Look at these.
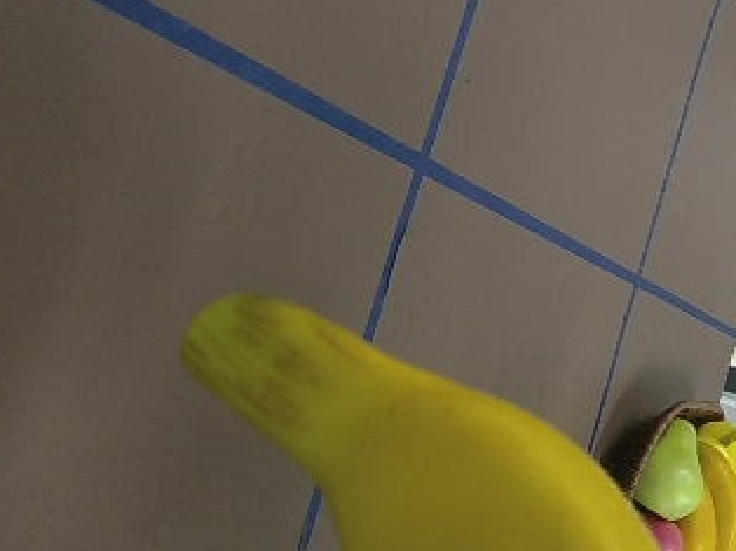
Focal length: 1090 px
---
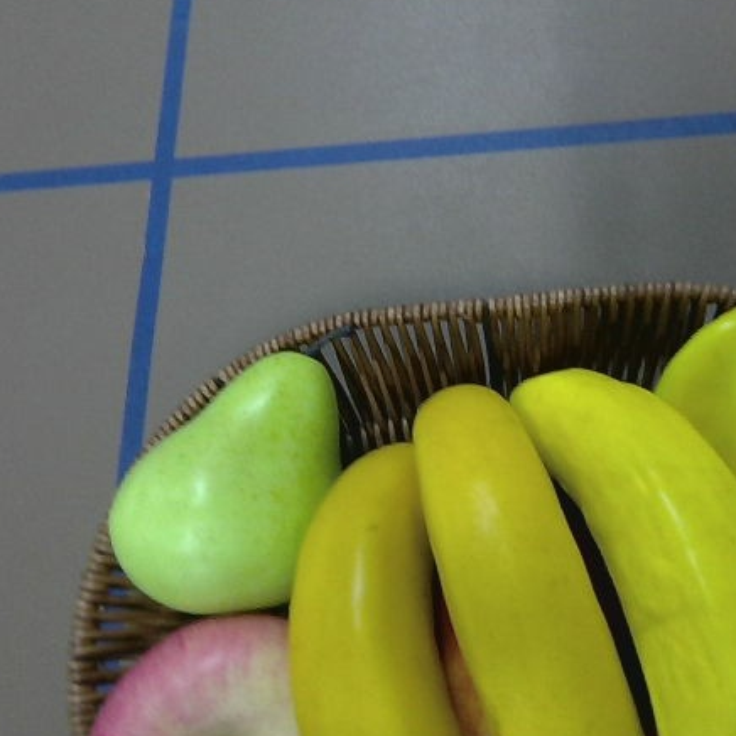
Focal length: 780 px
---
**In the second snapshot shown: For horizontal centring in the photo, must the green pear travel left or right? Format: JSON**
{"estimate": "right"}

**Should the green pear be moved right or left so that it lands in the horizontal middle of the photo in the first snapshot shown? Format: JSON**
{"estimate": "left"}

